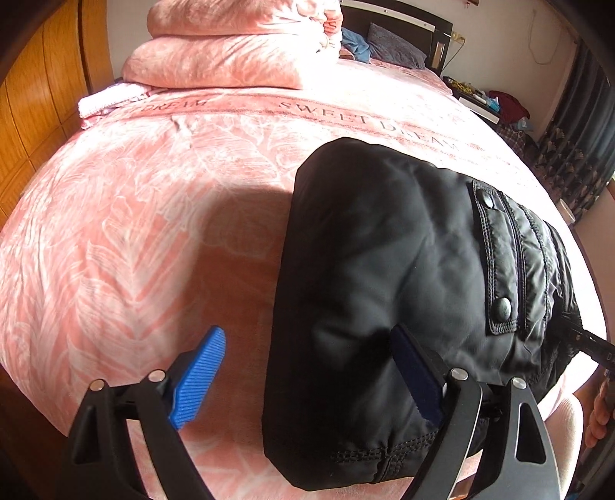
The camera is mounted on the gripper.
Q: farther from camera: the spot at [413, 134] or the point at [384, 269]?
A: Looks like the spot at [413, 134].
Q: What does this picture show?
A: Two black grippers with blue pads are at a bed with a pink cover, where a folded black garment lies in front of a pile of pink bedding.
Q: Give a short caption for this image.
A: Black garment on a pink bed
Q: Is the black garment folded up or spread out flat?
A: Folded up
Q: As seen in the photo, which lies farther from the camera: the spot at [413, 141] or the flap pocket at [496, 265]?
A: The spot at [413, 141], I'd say.
